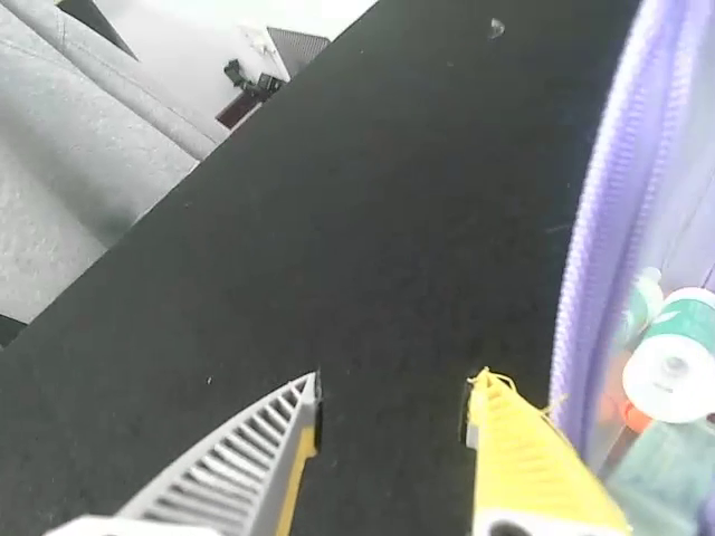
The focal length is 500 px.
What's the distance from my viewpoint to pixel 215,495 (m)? Pixel 215,495 is at a depth of 0.084m.
